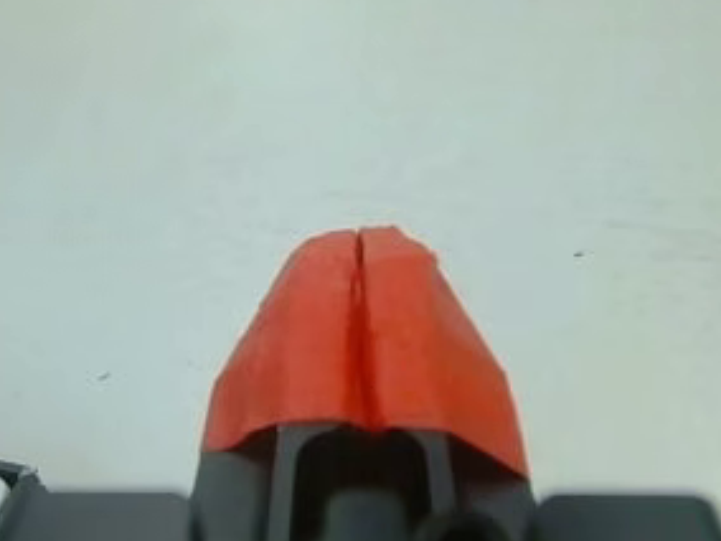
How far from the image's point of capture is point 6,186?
0.949 feet

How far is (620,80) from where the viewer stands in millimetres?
316

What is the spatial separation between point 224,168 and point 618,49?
0.18m

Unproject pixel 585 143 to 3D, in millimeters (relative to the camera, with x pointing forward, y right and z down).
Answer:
(287, 84, -47)

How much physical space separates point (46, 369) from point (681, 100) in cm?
25.2

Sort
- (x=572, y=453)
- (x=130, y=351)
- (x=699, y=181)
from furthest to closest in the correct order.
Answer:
1. (x=699, y=181)
2. (x=130, y=351)
3. (x=572, y=453)

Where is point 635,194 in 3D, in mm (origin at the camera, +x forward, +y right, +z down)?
(262, 94, -26)

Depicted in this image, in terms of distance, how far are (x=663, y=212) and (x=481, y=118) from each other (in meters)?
0.08

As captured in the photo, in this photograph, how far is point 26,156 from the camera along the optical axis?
0.991ft

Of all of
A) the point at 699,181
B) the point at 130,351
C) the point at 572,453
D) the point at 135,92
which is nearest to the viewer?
the point at 572,453

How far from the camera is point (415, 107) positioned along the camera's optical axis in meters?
0.31

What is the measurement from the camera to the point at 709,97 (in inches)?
11.89

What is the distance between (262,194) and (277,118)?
50 millimetres

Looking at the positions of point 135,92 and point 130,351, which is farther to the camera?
point 135,92

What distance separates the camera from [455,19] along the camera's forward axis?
365 millimetres

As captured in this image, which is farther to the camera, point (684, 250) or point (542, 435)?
point (684, 250)

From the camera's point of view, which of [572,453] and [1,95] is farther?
[1,95]

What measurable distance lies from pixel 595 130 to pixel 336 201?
104 millimetres

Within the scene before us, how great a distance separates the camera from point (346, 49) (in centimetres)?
35.0

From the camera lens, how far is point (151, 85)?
33.7 cm

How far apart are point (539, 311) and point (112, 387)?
0.13 m

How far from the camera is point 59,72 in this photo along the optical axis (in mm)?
352

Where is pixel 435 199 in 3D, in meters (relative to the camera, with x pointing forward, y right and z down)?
(0.268, 0.026, -0.025)
